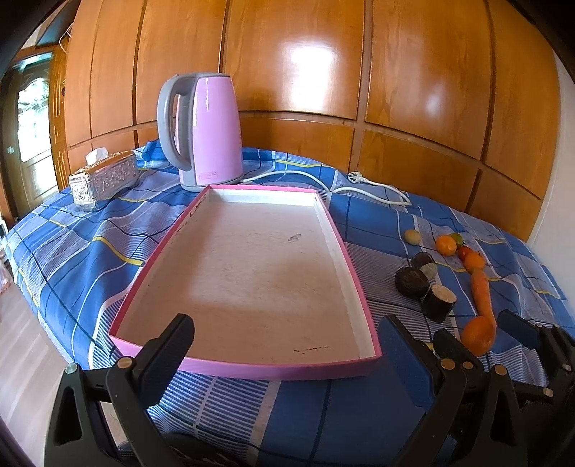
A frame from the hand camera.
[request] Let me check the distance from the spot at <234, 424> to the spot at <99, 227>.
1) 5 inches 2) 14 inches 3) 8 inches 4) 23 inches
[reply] 2
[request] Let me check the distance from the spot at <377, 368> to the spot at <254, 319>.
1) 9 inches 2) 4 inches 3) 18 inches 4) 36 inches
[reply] 2
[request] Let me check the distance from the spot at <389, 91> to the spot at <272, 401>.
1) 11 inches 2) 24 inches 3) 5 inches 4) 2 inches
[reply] 2
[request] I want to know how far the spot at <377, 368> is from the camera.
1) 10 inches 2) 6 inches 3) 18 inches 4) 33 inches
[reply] 2
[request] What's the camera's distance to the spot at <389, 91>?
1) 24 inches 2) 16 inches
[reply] 2
